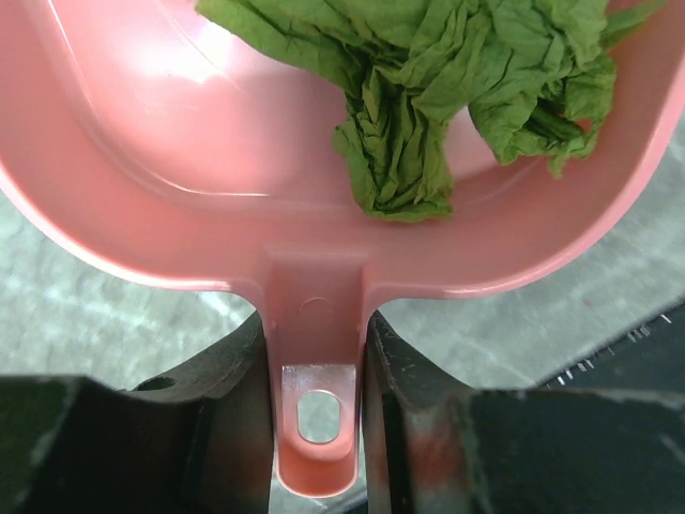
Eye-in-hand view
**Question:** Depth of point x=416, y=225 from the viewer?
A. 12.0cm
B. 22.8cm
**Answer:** A. 12.0cm

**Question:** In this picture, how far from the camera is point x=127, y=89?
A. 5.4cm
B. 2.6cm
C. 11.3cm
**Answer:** C. 11.3cm

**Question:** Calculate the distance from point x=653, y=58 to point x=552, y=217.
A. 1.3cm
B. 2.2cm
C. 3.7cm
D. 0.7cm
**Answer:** C. 3.7cm

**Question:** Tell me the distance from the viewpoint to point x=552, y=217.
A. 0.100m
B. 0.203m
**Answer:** A. 0.100m

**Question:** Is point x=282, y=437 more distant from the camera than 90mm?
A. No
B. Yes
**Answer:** B. Yes

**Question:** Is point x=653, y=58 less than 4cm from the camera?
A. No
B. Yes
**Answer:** A. No

